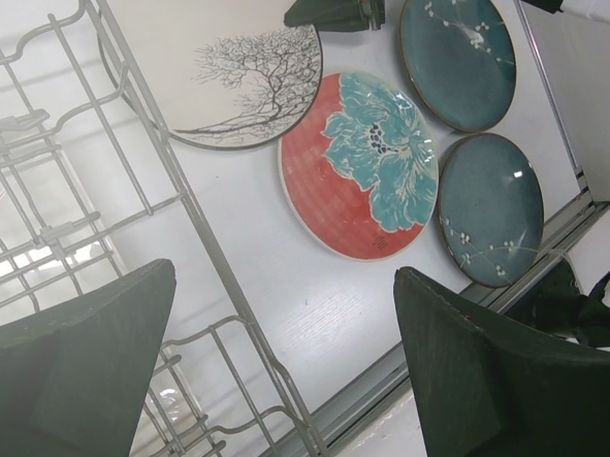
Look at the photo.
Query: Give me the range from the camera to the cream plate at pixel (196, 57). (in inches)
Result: 15.8 inches
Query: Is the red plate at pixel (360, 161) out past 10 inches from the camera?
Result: yes
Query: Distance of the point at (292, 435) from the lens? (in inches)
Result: 16.8 inches
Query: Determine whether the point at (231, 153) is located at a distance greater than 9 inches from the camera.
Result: yes
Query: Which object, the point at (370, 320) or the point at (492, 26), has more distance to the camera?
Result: the point at (492, 26)
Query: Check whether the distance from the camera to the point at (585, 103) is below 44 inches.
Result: yes
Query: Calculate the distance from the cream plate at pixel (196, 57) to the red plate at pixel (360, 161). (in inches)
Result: 8.3 inches
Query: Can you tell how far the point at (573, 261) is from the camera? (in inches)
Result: 26.0 inches
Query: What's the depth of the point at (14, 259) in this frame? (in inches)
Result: 11.7 inches
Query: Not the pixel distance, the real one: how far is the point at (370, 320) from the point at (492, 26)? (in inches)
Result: 17.8 inches
